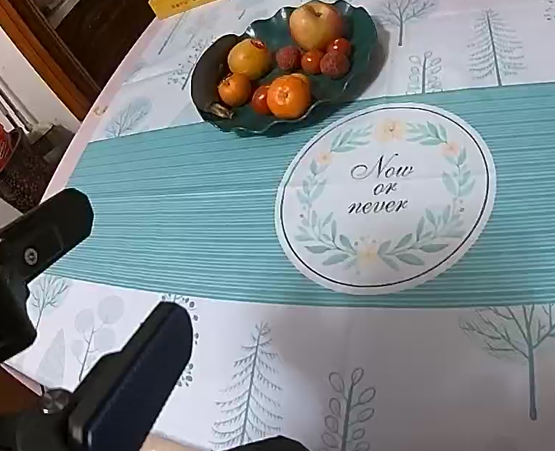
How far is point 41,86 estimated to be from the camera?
139.3cm

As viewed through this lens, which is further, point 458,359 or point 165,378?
point 458,359

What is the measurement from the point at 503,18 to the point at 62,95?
4.751 ft

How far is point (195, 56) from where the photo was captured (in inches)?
26.38

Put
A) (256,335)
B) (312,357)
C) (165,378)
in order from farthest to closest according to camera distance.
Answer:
(256,335)
(312,357)
(165,378)

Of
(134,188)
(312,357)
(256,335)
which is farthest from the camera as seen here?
(134,188)

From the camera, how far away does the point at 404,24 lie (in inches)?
19.43

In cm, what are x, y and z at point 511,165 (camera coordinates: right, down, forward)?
(19.6, -4.9, 33.6)

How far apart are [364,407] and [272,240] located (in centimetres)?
17.3

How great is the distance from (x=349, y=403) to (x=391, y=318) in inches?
2.84

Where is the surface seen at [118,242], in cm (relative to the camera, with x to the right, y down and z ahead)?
(-19.1, 2.4, 50.8)

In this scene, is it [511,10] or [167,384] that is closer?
[167,384]

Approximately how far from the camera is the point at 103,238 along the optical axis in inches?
20.71

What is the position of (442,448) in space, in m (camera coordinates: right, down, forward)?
(0.101, 0.153, 0.257)

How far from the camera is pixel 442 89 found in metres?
0.41

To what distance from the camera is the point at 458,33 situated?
447mm

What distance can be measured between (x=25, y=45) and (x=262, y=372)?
140.3 centimetres

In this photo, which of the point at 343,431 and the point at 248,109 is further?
the point at 248,109

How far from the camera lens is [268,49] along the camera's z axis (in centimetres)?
57.5

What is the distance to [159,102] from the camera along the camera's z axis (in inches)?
25.11

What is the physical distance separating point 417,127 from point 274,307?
214mm

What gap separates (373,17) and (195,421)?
512 mm

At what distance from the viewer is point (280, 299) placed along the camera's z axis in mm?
373
